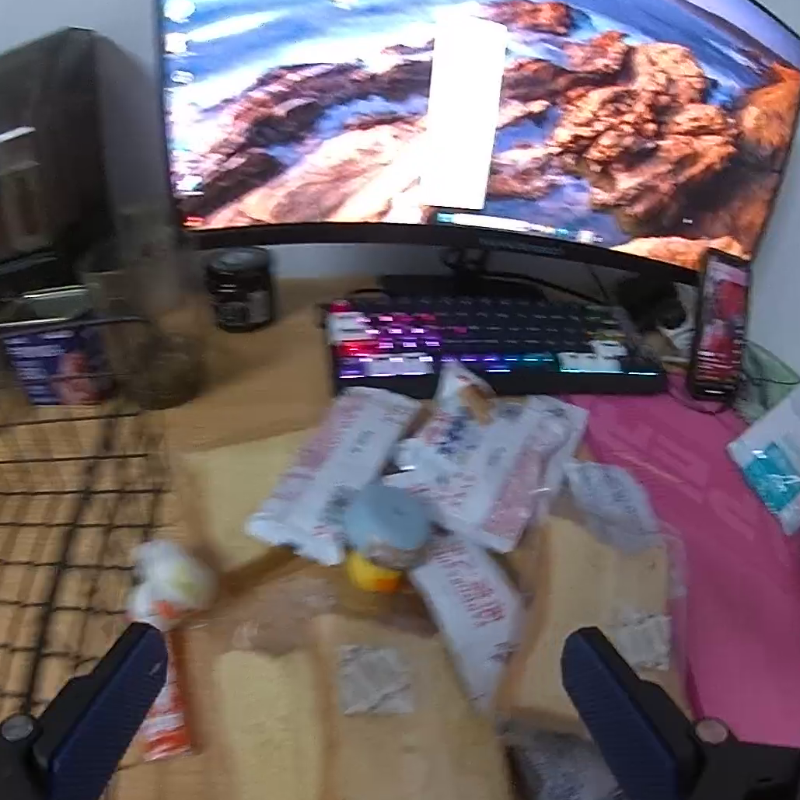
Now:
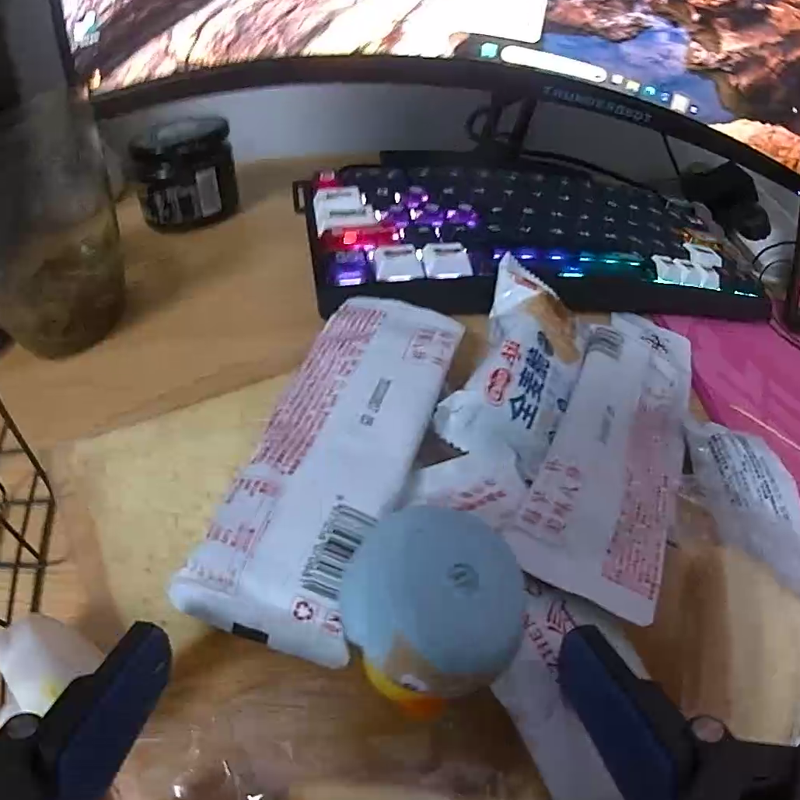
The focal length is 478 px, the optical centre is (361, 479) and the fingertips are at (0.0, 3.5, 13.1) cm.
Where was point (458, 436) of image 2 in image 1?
[407, 461]
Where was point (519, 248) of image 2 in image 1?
[464, 354]
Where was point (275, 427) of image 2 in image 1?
[306, 451]
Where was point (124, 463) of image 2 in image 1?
[218, 466]
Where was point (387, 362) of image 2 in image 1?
[371, 422]
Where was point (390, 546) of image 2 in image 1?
[362, 492]
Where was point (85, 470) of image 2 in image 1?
[193, 469]
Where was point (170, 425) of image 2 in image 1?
[246, 448]
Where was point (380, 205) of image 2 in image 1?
[374, 325]
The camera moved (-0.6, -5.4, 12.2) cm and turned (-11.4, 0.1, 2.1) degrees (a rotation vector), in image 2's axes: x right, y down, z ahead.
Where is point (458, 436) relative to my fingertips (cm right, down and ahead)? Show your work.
Same point in image 1: (407, 461)
Lens distortion: small
Without the rotation = (407, 461) rotated by (11.4, -0.1, -2.1) degrees = (405, 362)
Disparity in y = 362 − 436 = -74 px
Pixels from centre = 362 − 479 = -117 px
Depth = (focal length × move down − pixels from centre × move ahead) / disparity = (478 × (-5.4) − (-117) × 12.2) / (-74) = (-2581.2 − (-1427.4)) / (-74) = -1153.8 / (-74) = 15.6 cm
Right of the camera = (x − centre x) × depth / focal length = (458 − 361) × 15.6 / 478 = 3.2 cm
Down from the camera = (y − centre y) × depth / focal length = (436 − 479) × 15.6 / 478 = -1.4 cm
From the fingertips = (right, down, depth) − fingertips = (3.2, -1.4, 15.6) − (0.0, 3.5, 13.1) = (3.2, -4.9, 2.5) cm
Between the fingers? no
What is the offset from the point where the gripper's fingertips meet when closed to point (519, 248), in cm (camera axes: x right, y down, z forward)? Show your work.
Same point in image 1: (464, 354)
Lens distortion: too large to triangulate
Estimated depth ≈ 21.5 cm
Right of the camera ≈ 8.1 cm
Down from the camera ≈ -11.8 cm
From the fingertips = (right, down, depth) − fingertips = (8.1, -11.8, 21.5) − (0.0, 3.5, 13.1) = (8.1, -15.3, 8.4) cm
Between the fingers? no
